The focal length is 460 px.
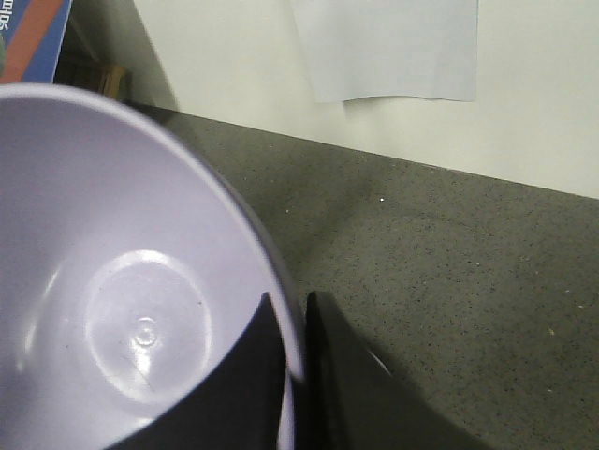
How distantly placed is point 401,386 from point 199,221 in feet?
0.252

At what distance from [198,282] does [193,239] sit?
0.015 metres

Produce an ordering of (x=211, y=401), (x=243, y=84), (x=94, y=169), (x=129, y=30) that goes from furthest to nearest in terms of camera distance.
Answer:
1. (x=129, y=30)
2. (x=243, y=84)
3. (x=94, y=169)
4. (x=211, y=401)

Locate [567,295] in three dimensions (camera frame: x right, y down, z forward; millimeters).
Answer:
(267, 88, 470)

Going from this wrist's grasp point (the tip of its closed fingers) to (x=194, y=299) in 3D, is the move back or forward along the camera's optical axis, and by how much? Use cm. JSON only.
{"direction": "forward", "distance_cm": 2.5}

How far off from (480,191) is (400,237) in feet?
0.401

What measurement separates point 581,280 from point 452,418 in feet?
0.651

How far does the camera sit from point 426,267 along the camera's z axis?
0.537 metres

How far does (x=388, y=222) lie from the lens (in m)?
0.600

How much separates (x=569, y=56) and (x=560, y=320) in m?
0.257

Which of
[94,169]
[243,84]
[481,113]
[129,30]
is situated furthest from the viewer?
[129,30]

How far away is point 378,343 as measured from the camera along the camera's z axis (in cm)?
48.6

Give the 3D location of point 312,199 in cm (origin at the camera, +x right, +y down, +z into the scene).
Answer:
(1.5, -1.4, 67.1)

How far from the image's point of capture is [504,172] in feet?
1.944

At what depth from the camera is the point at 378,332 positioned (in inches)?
19.50

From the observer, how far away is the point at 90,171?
0.432 ft

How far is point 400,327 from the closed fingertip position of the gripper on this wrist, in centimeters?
39.8

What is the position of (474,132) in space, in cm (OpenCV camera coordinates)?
(21.3, -9.4, 57.8)

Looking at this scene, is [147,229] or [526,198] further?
[526,198]

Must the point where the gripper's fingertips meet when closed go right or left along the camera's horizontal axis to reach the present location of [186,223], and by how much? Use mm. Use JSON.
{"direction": "left", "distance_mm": 34}

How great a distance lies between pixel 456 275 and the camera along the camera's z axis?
20.48 inches

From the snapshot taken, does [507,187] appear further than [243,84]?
No

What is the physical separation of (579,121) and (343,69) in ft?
0.906

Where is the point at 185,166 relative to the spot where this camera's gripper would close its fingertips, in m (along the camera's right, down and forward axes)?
(-0.033, -0.042, 0.009)

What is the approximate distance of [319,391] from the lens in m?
0.081

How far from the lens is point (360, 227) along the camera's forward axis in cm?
60.8

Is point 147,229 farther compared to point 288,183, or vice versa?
point 288,183
